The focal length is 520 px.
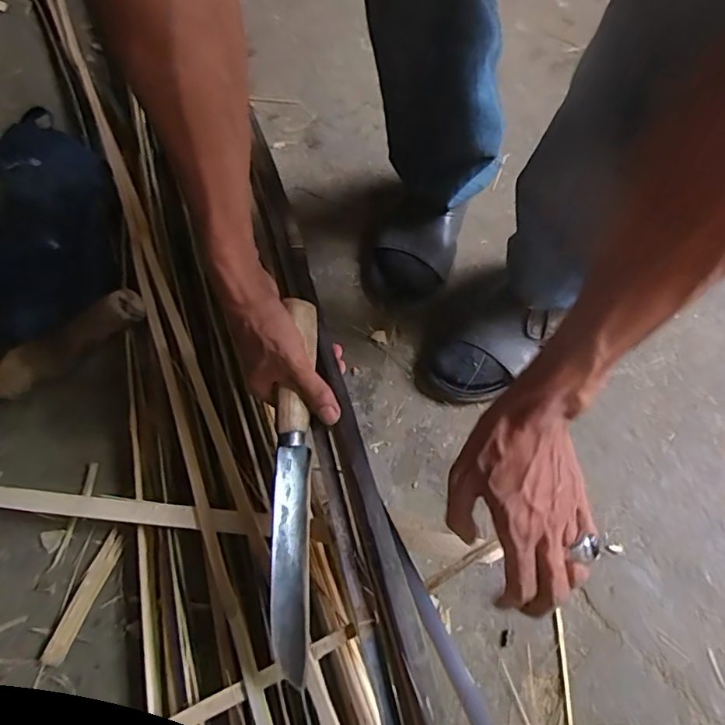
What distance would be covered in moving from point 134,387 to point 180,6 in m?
0.415

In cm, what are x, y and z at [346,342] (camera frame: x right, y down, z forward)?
(-2.0, -2.5, 64.7)

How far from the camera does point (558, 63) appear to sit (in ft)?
3.169

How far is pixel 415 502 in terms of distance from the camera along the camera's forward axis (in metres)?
0.548

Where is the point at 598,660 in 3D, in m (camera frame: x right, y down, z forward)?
(0.212, 0.268, 0.469)

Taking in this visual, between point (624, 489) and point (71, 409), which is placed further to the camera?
point (71, 409)

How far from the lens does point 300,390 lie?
42.3 cm

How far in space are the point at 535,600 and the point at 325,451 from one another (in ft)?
0.618

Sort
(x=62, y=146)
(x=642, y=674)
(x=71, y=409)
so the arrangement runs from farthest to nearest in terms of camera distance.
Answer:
(x=62, y=146), (x=71, y=409), (x=642, y=674)

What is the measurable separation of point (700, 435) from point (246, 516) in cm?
49.9

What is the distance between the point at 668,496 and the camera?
1.795 ft

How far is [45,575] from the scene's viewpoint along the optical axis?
51.7 centimetres

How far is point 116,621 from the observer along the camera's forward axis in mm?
501

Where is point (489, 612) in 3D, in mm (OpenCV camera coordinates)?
(121, 238, 496)

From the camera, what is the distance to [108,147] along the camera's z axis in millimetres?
777

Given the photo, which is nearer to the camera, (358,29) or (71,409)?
(71,409)

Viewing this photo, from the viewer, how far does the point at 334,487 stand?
416 mm

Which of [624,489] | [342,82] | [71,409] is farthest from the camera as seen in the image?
[342,82]

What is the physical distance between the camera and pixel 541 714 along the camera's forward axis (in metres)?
0.455

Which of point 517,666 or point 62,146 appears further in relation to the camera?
point 62,146

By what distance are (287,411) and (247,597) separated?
17.8cm

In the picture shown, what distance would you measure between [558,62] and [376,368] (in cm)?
74.2

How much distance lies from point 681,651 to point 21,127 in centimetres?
106.8
